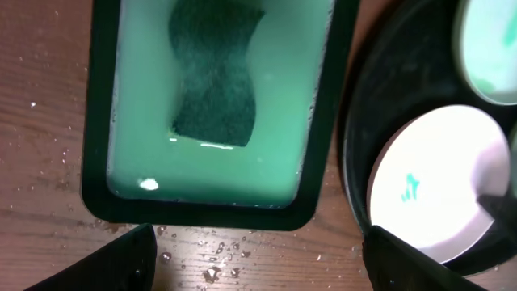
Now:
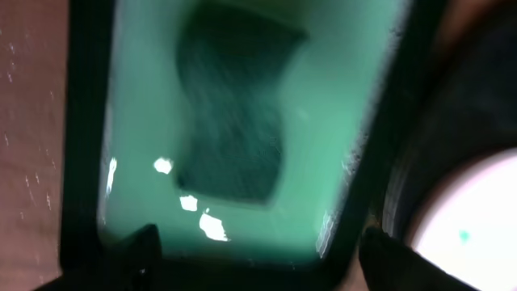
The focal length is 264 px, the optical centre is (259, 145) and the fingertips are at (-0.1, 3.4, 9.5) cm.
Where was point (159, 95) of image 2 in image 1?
[156, 60]
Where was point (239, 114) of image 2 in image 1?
[218, 72]
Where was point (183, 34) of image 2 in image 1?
[173, 14]
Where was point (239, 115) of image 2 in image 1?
[219, 73]
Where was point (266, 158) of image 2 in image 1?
[242, 108]
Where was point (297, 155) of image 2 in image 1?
[266, 108]
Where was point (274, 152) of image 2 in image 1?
[248, 104]
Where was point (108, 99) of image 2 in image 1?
[116, 67]
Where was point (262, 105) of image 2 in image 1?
[235, 66]
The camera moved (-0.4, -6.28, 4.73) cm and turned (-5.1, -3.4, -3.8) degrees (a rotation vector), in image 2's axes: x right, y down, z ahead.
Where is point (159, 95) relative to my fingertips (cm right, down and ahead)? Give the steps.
Same point in image 1: (156, 60)
Lens distortion: small
Corrected for the turn = (156, 60) rotated by (5.1, 3.4, 3.8) degrees = (177, 29)
Disparity in y = 29 - 95 = -66 px
Pixels from centre = 29 - 145 = -116 px
Depth = (focal length * move down - pixels from centre * move ahead) / disparity = (264 * (-6.28) - (-116) * 4.73) / (-66) = (-1657.92 - (-548.68)) / (-66) = -1109.24 / (-66) = 16.8 cm
Right of the camera = (x - centre x) * depth / focal length = (159 - 259) * 16.8 / 264 = -6.4 cm
Down from the camera = (y - centre y) * depth / focal length = (95 - 145) * 16.8 / 264 = -3.2 cm
From the fingertips = (right, down, depth) - fingertips = (-6.4, -3.2, 16.8) - (-0.1, 3.4, 9.5) = (-6.3, -6.6, 7.3) cm
Between the fingers? no
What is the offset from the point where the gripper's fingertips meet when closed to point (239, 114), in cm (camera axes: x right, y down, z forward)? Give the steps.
Same point in image 1: (218, 72)
Lens distortion: small
Corrected for the turn = (218, 72) rotated by (5.1, 3.4, 3.8) degrees = (239, 44)
Disparity in y = 44 - 114 = -70 px
Pixels from centre = 44 - 145 = -101 px
Depth = (focal length * move down - pixels from centre * move ahead) / disparity = (264 * (-6.28) - (-101) * 4.73) / (-70) = (-1657.92 - (-477.73)) / (-70) = -1180.19 / (-70) = 16.9 cm
Right of the camera = (x - centre x) * depth / focal length = (239 - 259) * 16.9 / 264 = -1.3 cm
Down from the camera = (y - centre y) * depth / focal length = (114 - 145) * 16.9 / 264 = -2.0 cm
From the fingertips = (right, down, depth) - fingertips = (-1.3, -2.0, 16.9) - (-0.1, 3.4, 9.5) = (-1.2, -5.4, 7.4) cm
Between the fingers? no
